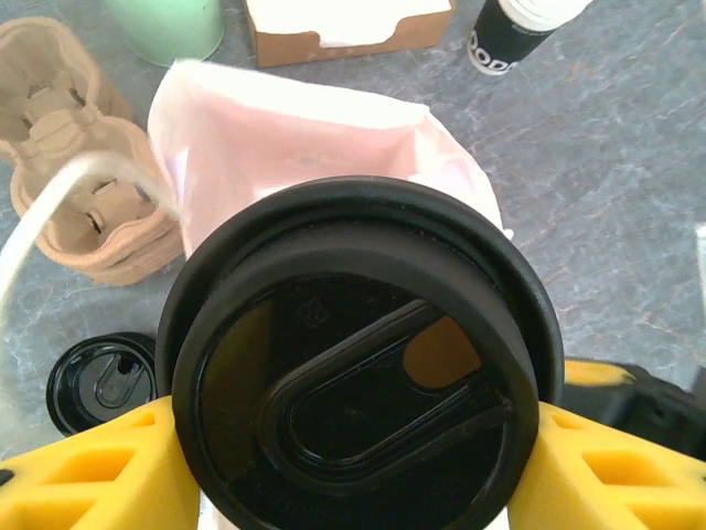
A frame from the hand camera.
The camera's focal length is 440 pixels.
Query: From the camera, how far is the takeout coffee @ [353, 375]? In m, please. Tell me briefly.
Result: It's about 0.083 m away.
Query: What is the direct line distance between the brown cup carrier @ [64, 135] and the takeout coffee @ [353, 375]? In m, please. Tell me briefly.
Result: About 0.339 m apart.
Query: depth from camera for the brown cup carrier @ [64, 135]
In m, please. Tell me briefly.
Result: Roughly 0.320 m.
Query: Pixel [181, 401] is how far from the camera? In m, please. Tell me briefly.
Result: It's 0.082 m away.
